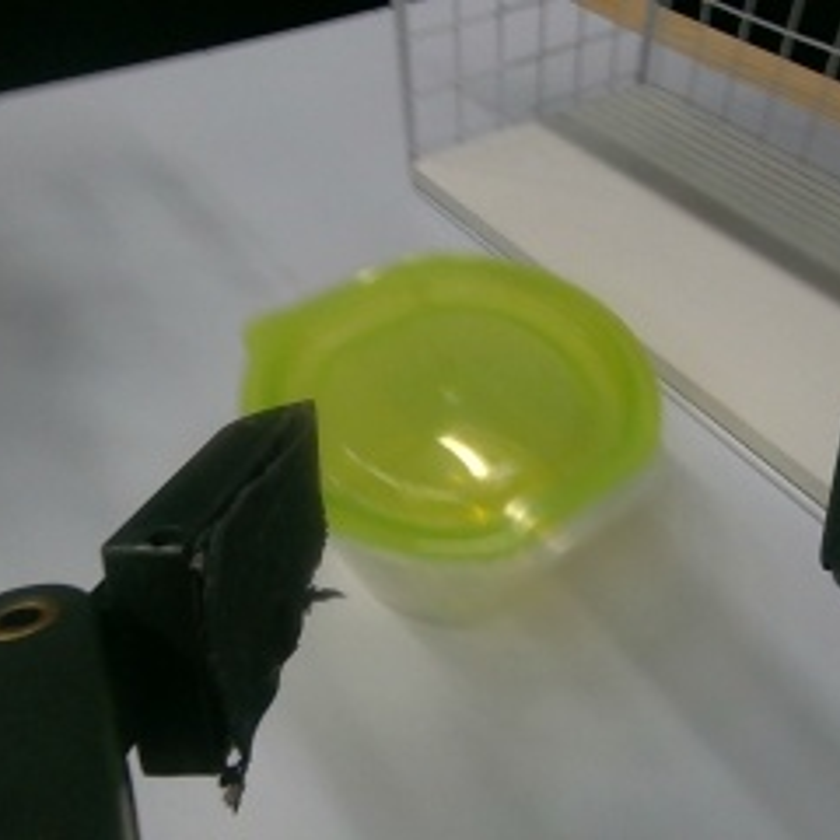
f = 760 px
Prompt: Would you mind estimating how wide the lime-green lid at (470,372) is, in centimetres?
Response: ~10.2 cm

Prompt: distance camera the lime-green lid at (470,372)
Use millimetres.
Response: ~206 mm

